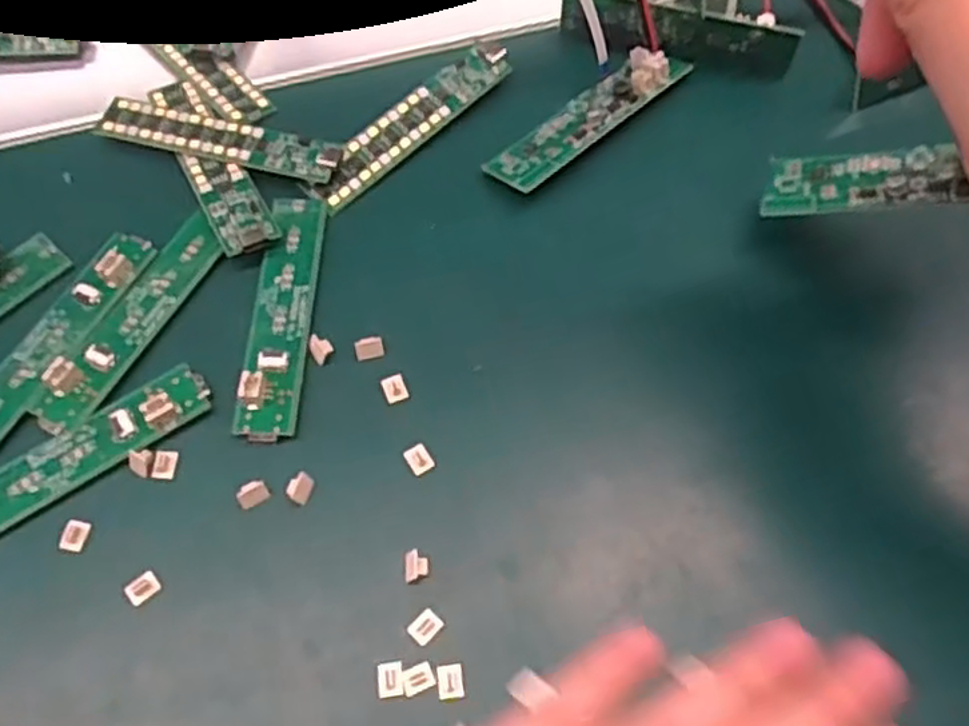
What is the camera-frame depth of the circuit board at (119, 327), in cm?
26.5
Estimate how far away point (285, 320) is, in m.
0.266
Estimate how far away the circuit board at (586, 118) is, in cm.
30.0
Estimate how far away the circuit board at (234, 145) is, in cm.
29.6
